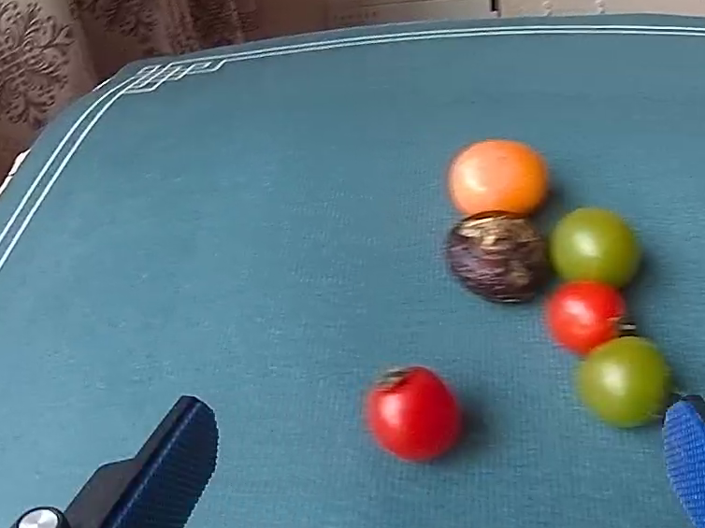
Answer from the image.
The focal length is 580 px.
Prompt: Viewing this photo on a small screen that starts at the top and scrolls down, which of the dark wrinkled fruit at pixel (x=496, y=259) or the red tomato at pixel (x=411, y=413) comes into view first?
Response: the dark wrinkled fruit

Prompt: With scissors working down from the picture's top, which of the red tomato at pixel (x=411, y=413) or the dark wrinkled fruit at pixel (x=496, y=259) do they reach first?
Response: the dark wrinkled fruit

